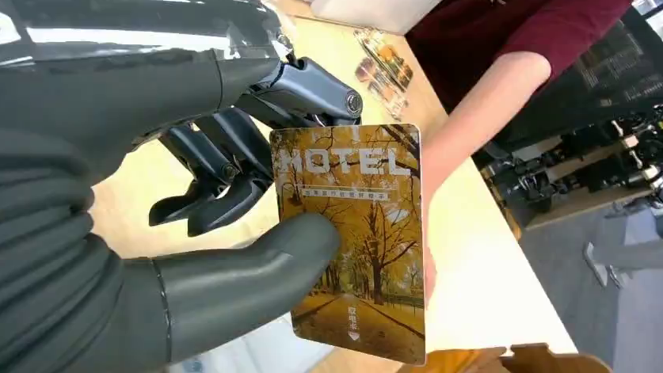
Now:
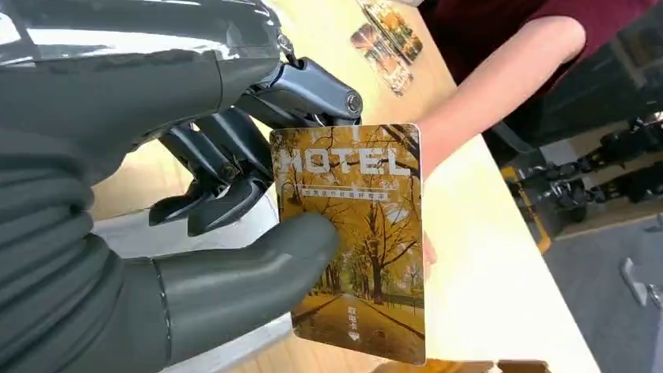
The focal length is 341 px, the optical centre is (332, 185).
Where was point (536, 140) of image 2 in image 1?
[509, 145]
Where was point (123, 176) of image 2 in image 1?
hidden
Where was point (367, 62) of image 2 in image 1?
[370, 94]
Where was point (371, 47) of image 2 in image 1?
[372, 80]
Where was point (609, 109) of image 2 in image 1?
[570, 116]
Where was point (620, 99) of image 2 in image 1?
[579, 107]
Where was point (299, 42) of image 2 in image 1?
hidden
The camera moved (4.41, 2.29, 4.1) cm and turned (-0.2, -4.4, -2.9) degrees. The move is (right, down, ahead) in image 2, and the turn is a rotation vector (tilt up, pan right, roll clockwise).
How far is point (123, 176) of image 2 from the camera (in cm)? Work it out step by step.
Match in image 1: hidden, so can't triangulate
Estimated depth ≈ 18.1 cm
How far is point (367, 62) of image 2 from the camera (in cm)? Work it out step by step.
Match in image 1: (370, 94)
Lens distortion: small
Corrected for the turn = (370, 94) rotated by (0.2, 4.4, 2.9) degrees = (402, 94)
Shift in x = 402 - 367 = 35 px
Pixels from centre = 402 - 332 = 70 px
Depth = (focal length × move right - pixels from centre × move ahead) / shift = (341 × 4.41 - 70 × 4.1) / 35 = (1503.81 - 287) / 35 = 1216.81 / 35 = 34.8 cm
